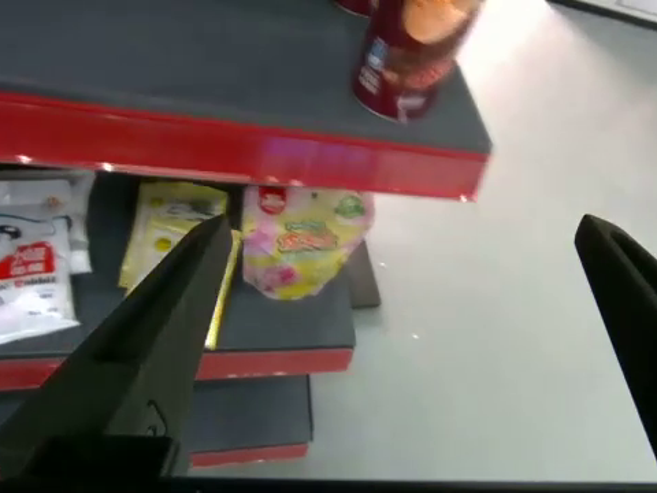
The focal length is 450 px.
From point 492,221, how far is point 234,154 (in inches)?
53.13

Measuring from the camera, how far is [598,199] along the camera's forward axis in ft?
5.589

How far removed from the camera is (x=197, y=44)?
32.5 cm

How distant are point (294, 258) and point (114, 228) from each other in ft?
0.900

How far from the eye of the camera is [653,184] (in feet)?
6.030

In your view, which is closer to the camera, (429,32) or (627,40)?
(429,32)

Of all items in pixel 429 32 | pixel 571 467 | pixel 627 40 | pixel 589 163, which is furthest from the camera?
pixel 627 40

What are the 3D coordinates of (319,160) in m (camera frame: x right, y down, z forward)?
(-0.005, -0.059, 0.313)

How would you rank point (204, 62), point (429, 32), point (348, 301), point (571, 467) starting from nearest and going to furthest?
point (429, 32)
point (204, 62)
point (348, 301)
point (571, 467)

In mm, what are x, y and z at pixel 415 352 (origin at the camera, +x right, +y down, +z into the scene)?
(238, 290, 1199)

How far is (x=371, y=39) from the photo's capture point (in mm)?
287

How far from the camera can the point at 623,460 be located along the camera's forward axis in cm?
117.6

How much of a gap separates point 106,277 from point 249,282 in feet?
0.632

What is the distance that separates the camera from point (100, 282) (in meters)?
0.638

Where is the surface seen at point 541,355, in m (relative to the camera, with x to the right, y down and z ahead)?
(0.632, 0.325, 1.277)

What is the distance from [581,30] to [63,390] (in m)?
2.923

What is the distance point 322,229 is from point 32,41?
1.184 ft

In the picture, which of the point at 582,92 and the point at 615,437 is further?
the point at 582,92

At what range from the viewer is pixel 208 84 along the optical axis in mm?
301

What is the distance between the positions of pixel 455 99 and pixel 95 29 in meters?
0.259

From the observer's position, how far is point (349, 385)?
1.121 meters

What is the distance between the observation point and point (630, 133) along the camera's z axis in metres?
1.965

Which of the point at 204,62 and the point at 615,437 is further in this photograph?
the point at 615,437
